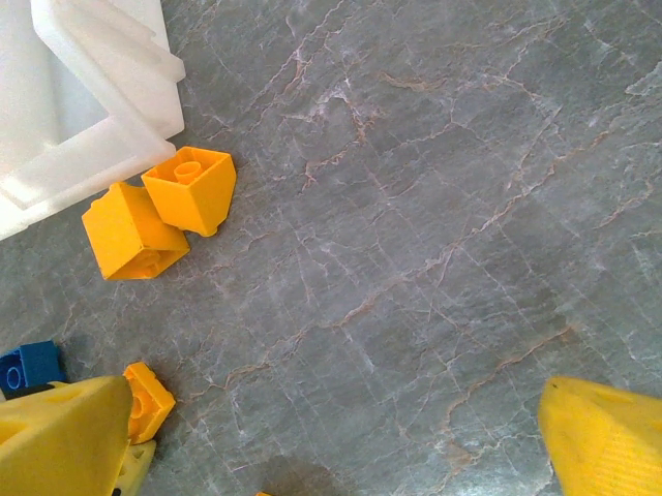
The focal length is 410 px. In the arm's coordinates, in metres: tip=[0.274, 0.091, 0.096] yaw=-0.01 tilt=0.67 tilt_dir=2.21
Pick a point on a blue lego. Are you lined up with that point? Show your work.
Blue lego: pixel (28, 366)
Spot straight below the gripper: (423, 340)
Error right in the picture ≈ -0.232 m
Error up in the picture ≈ -0.027 m
Picture right, in the arm's axes = (cos(yaw), sin(yaw)) = (cos(-0.01), sin(-0.01)) = (1.000, -0.010)
Picture up, in the arm's axes = (-sin(yaw), cos(yaw)) = (0.010, 1.000)
Move = error right × picture right + error up × picture up = -0.232 × (1.000, -0.010) + (-0.027) × (0.010, 1.000) = (-0.232, -0.025) m
New position = tip + move = (0.274, 0.091) + (-0.232, -0.025) = (0.042, 0.066) m
Distance to move = √((-0.232)² + (-0.025)²) = 0.233 m
Lined up (within 0.02 m)? 0.233 ≥ 0.02, so no
